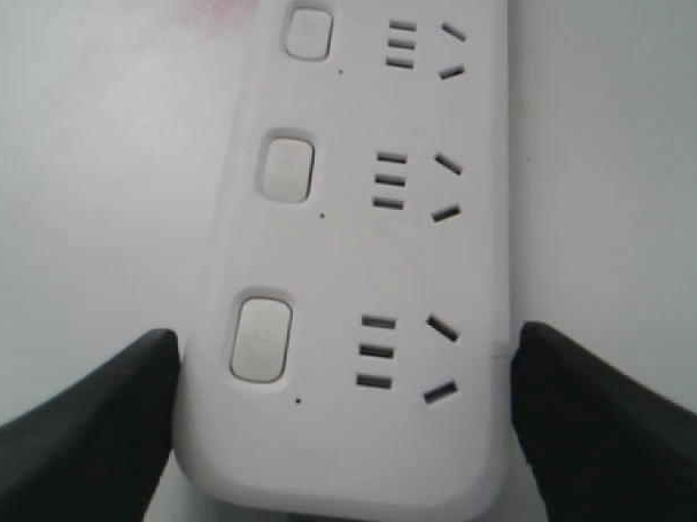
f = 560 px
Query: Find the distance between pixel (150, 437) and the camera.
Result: The z-distance from the camera to pixel (150, 437) is 8 centimeters.
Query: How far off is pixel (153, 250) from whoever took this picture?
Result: The image puts pixel (153, 250) at a depth of 16 centimeters.
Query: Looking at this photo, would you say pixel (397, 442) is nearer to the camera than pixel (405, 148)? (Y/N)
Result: Y
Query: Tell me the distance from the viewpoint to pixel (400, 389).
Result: From where the picture was taken, pixel (400, 389) is about 11 centimeters away.
